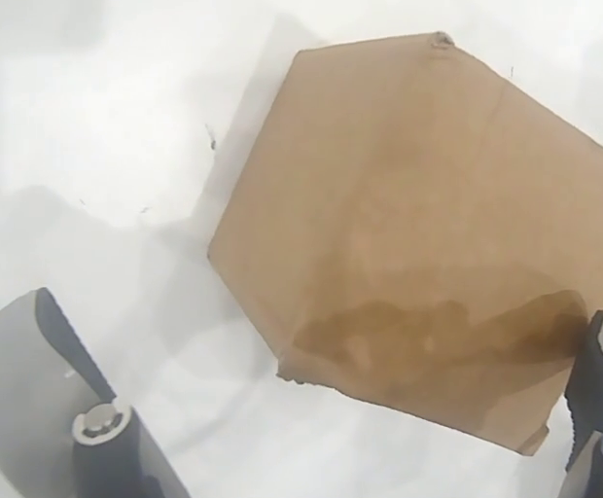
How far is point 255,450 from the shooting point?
0.694ft

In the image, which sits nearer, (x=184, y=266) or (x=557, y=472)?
(x=184, y=266)

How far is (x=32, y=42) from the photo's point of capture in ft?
0.456

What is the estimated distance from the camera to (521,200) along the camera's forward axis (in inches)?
4.09

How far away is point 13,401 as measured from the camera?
81mm

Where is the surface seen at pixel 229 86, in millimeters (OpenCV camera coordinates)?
(-23, -52, 159)

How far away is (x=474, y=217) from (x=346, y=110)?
4.0 centimetres

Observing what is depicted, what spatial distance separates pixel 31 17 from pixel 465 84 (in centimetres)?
11.7

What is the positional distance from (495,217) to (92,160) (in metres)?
0.120

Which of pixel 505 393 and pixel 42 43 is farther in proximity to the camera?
pixel 42 43

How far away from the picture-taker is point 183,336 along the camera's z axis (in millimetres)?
181

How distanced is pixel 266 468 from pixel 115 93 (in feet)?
0.553

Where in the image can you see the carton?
(435, 218)

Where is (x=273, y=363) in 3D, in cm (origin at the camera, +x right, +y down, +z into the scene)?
(-1.2, 4.9, 19.9)

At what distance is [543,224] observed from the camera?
0.345ft

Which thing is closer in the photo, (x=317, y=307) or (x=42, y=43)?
(x=317, y=307)

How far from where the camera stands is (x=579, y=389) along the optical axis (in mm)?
98

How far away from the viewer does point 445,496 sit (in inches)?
11.06
